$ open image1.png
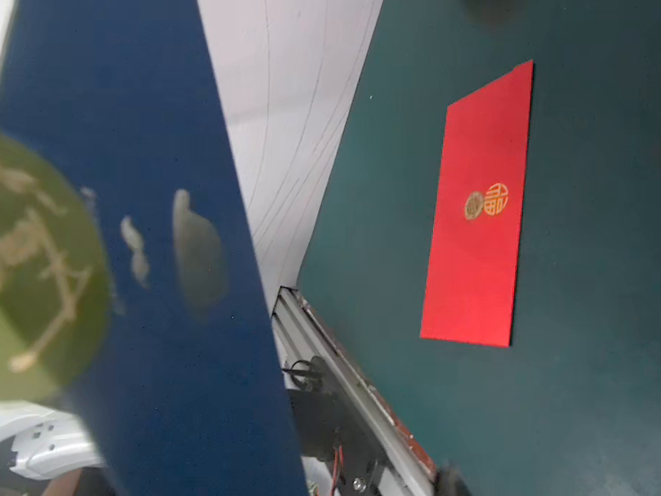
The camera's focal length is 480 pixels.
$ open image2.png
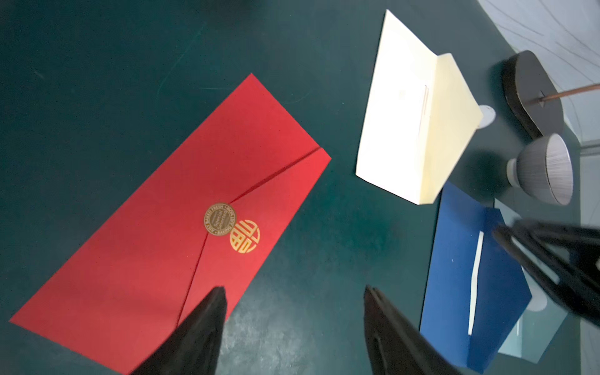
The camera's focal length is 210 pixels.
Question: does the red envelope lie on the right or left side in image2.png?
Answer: Left

